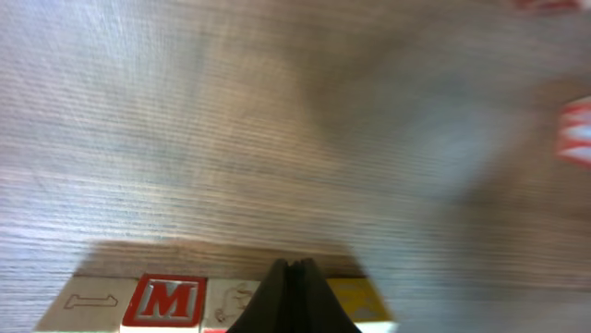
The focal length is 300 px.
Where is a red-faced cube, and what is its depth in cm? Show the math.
Location: (164, 308)
Edge pixels: (129, 302), (202, 304)
Size in the image = √((202 − 129)² + (304 − 302)²) = 73 px
Real size ≈ 3.0 cm
Depth = focal length × real size ÷ size in the image = 300 × 3.0 ÷ 73 = 12.3 cm
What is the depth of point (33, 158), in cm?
11.4
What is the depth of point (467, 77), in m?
0.133
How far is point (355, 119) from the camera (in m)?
0.131
